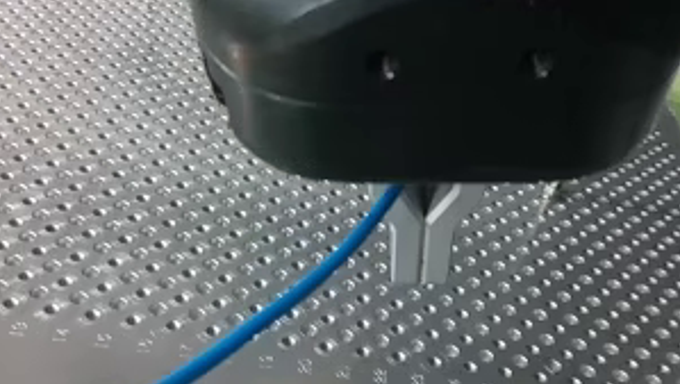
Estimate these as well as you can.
point (180,130) depth (from camera) (cm)	50.5
more distant of point (337,244) / point (571,205)	point (571,205)
camera-to-point (210,237) distance (cm)	41.8
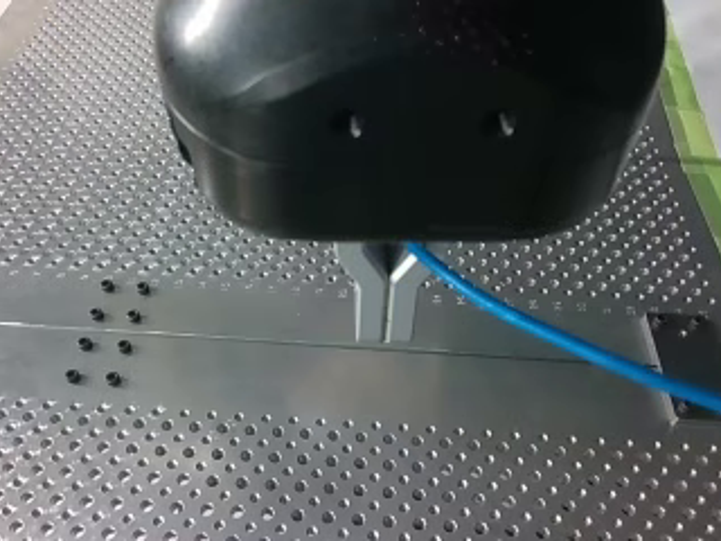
point (683,242) depth (from camera) (cm)	63.6
more distant of point (503,506) / point (530,370)	point (530,370)
camera-to-point (332,400) distance (cm)	50.6
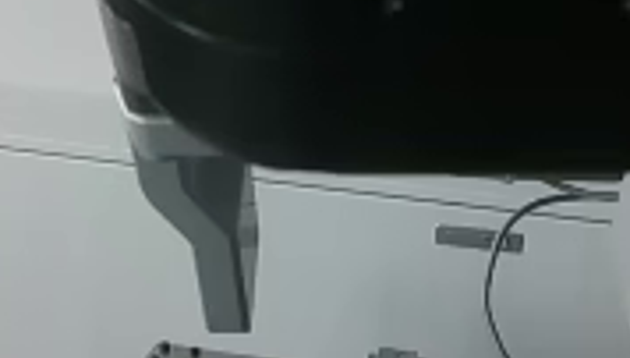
point (58,196) depth (from camera) (cm)	153.8
camera-to-point (5,345) distance (cm)	164.8
